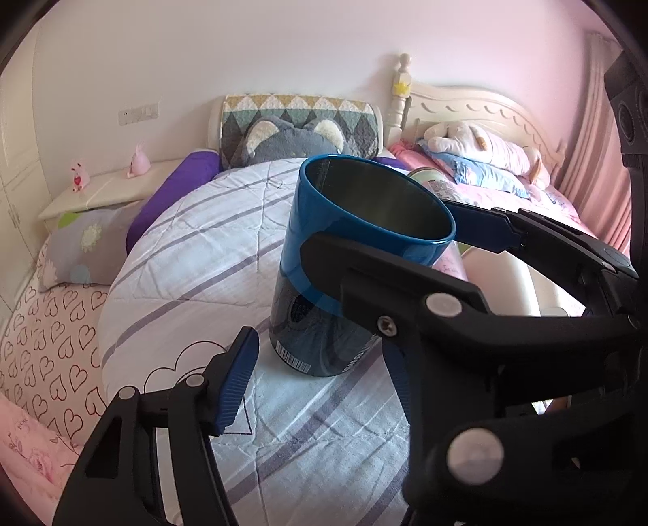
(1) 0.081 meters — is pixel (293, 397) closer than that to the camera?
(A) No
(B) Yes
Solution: (A) No
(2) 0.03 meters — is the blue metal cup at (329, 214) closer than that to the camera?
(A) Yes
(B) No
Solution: (B) No
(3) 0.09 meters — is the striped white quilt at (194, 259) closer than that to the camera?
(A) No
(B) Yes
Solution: (A) No
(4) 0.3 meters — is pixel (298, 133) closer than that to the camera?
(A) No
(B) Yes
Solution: (A) No
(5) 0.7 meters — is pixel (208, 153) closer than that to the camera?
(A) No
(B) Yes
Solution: (A) No
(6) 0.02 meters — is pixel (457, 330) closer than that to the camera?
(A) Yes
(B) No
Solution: (B) No
